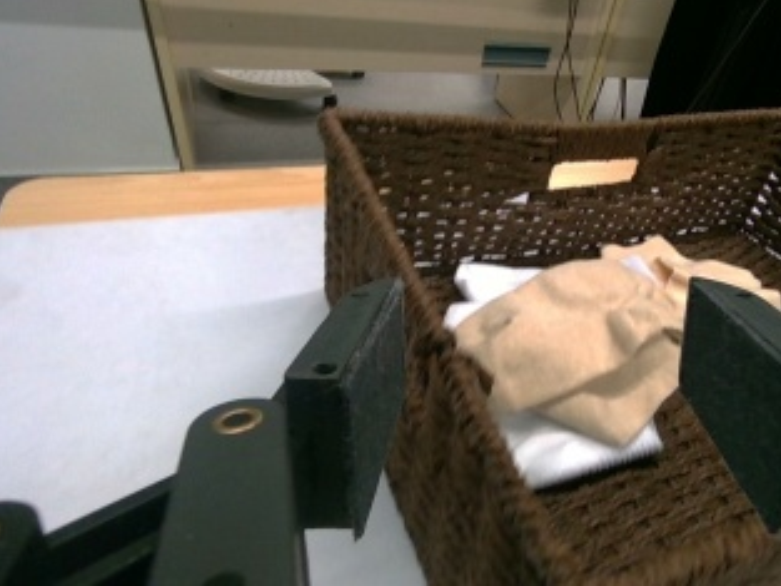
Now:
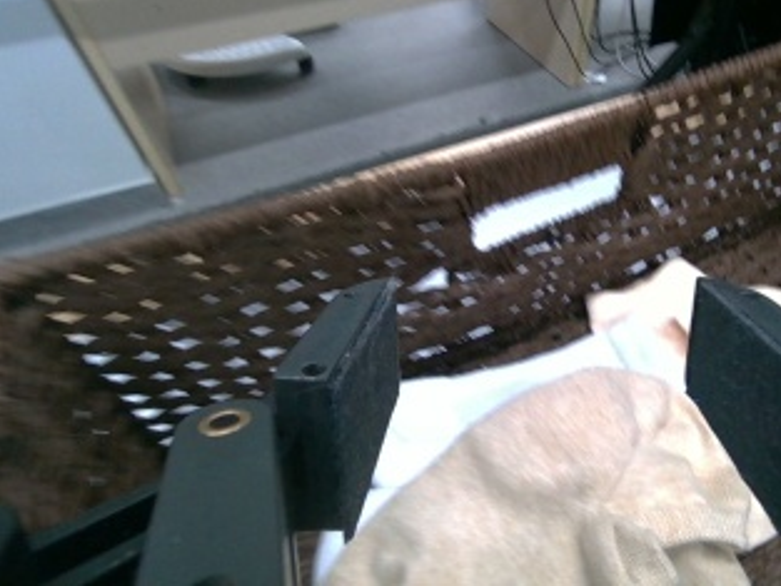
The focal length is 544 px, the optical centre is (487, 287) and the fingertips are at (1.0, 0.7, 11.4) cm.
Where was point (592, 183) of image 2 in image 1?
[620, 164]
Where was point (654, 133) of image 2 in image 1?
[660, 143]
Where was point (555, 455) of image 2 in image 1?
[593, 285]
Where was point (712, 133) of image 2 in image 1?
[692, 154]
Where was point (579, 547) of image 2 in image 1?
[607, 321]
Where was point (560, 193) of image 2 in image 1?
[601, 165]
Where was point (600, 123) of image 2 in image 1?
[633, 125]
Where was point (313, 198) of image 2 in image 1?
[481, 120]
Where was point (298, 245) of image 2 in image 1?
[465, 147]
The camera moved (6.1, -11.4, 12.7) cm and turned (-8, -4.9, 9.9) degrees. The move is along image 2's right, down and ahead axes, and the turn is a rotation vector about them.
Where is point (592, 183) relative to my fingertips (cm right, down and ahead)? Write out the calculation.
Same point in image 1: (620, 164)
Lens distortion: small
Without the rotation = (620, 164) rotated by (8, 4.9, -9.9) degrees = (646, 50)
Disparity in y = 50 − 183 = -133 px
Pixels from centre = 50 − 287 = -237 px
Depth = (focal length × move down − pixels from centre × move ahead) / disparity = (544 × (-11.4) − (-237) × 12.7) / (-133) = (-6201.6 − (-3009.9)) / (-133) = -3191.7 / (-133) = 24.0 cm
Right of the camera = (x − centre x) × depth / focal length = (592 − 487) × 24.0 / 544 = 4.6 cm
Down from the camera = (y − centre y) × depth / focal length = (183 − 287) × 24.0 / 544 = -4.6 cm
Offset = (right, down, depth) − fingertips = (4.6, -4.6, 24.0) − (1.0, 0.7, 11.4) = (3.6, -5.3, 12.6) cm
Is that point where the fingertips would close? no
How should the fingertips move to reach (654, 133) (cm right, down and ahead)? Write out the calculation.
Same point in image 1: (660, 143)
Lens distortion: small
Without the rotation = (660, 143) rotated by (8, 4.9, -9.9) degrees = (687, 17)
Disparity in y = 17 − 133 = -116 px
Pixels from centre = 17 − 287 = -270 px
Depth = (focal length × move down − pixels from centre × move ahead) / disparity = (544 × (-11.4) − (-270) × 12.7) / (-116) = (-6201.6 − (-3429)) / (-116) = -2772.6 / (-116) = 23.9 cm
Right of the camera = (x − centre x) × depth / focal length = (654 − 487) × 23.9 / 544 = 7.3 cm
Down from the camera = (y − centre y) × depth / focal length = (133 − 287) × 23.9 / 544 = -6.8 cm
Offset = (right, down, depth) − fingertips = (7.3, -6.8, 23.9) − (1.0, 0.7, 11.4) = (6.3, -7.5, 12.5) cm
Is that point where the fingertips would close? no
